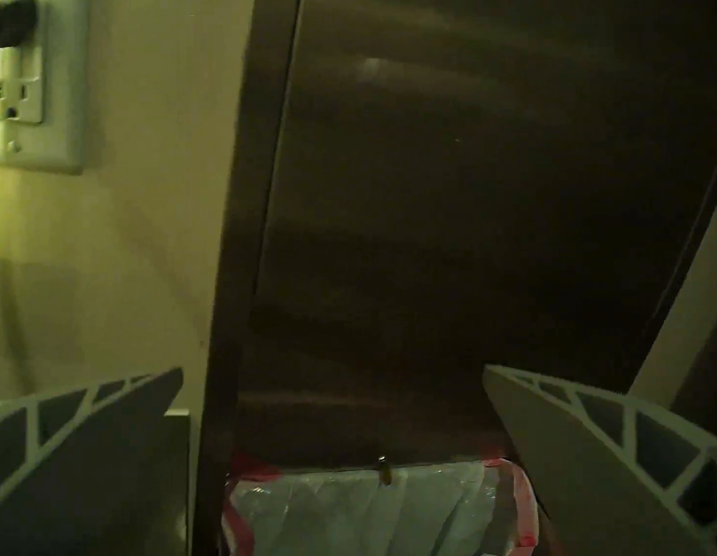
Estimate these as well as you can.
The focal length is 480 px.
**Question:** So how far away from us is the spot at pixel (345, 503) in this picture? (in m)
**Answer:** 0.562 m

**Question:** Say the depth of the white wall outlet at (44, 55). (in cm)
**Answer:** 21.8 cm

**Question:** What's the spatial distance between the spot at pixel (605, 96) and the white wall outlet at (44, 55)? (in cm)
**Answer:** 36.2 cm

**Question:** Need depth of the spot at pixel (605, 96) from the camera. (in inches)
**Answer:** 12.9 in

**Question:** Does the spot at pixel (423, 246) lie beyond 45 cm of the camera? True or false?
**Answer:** false

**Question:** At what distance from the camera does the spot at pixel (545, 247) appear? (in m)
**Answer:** 0.377 m

